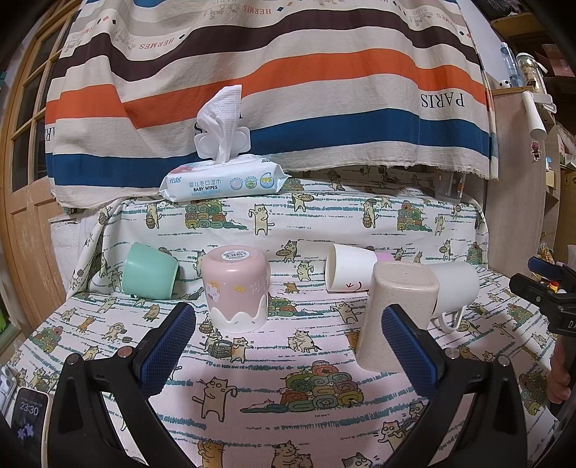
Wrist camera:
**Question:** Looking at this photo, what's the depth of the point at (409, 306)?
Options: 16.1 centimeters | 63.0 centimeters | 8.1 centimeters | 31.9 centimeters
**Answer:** 16.1 centimeters

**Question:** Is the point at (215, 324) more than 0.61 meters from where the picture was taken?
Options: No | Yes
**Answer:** No

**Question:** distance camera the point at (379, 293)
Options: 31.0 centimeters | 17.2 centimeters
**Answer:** 17.2 centimeters

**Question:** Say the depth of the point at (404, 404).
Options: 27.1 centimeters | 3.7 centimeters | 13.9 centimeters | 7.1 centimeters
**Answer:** 13.9 centimeters

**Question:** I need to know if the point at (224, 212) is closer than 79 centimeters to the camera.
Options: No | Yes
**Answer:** Yes

